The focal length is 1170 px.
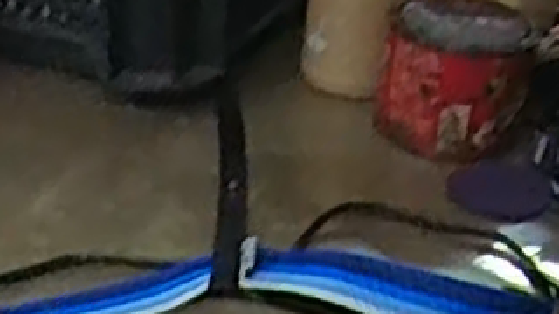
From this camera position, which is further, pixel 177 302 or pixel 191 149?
pixel 191 149

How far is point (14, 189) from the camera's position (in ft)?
2.46

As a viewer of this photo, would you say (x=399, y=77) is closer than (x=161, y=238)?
No

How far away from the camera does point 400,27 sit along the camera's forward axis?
82.7 centimetres

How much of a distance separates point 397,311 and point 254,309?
0.08 metres

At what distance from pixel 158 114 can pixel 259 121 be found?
0.594ft

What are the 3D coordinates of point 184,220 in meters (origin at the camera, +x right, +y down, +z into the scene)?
(-0.059, 0.040, 0.737)

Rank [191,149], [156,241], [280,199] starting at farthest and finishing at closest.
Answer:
[280,199]
[191,149]
[156,241]

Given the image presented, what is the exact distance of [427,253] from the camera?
0.72m

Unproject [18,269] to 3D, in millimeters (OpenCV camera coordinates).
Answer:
(-144, 62, 656)

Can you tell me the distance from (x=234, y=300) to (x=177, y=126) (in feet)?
0.67

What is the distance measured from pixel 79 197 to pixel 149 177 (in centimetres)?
4.8

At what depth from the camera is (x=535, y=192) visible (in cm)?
80.5

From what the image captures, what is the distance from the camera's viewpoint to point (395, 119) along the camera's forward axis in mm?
830

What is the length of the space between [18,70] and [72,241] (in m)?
0.21

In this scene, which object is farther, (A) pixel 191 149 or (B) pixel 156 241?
(A) pixel 191 149

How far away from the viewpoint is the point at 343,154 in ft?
2.89

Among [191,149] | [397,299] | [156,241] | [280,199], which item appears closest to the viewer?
[397,299]

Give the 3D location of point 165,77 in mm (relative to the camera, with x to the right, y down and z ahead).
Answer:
(-81, -56, 844)

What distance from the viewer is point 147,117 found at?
826 mm

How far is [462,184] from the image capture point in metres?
0.83

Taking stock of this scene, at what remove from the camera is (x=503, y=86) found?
79.5cm

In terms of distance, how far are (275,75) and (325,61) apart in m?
0.12
